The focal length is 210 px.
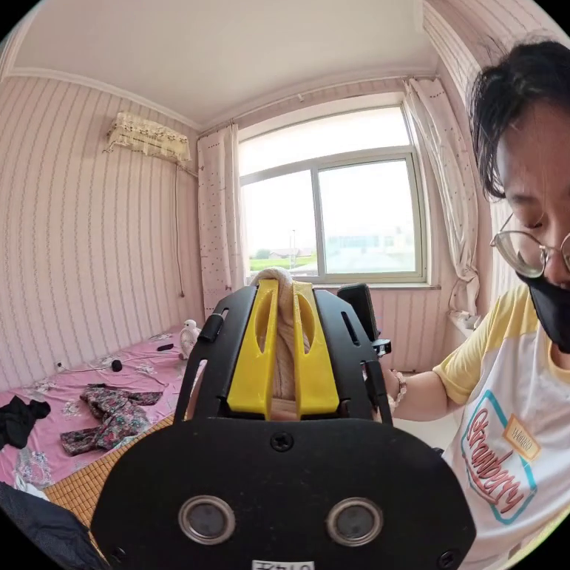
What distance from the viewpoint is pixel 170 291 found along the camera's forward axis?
2169mm

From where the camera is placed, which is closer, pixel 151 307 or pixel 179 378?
pixel 179 378

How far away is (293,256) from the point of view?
240.0 centimetres

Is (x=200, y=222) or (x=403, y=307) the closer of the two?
(x=403, y=307)

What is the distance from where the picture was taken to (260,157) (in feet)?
7.574

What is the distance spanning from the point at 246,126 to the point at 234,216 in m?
1.148

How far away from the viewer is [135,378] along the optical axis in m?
1.158

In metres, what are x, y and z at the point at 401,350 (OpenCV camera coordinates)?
(1.150, 0.659, 1.804)

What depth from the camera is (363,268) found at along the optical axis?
2.062 meters

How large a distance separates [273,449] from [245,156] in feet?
9.683

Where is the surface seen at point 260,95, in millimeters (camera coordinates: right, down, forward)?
(-301, -2174, 1771)

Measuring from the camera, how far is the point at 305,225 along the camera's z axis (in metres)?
2.266

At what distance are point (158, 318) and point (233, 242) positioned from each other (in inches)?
46.85

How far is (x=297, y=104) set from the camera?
1743 mm

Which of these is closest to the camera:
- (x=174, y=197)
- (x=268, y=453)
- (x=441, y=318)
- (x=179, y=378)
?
(x=268, y=453)

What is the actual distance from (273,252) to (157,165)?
1.726 m

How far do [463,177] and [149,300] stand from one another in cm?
320.0

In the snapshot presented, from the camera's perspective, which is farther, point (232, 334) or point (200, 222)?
point (200, 222)

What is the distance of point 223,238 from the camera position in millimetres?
2340

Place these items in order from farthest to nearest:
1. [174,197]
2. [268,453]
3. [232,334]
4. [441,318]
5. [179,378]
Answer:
[174,197]
[441,318]
[179,378]
[232,334]
[268,453]

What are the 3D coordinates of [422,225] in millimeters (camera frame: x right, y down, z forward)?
(1315, -566, 1673)

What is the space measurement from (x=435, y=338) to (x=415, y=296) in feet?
1.591

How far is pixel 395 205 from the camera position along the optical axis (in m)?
1.794
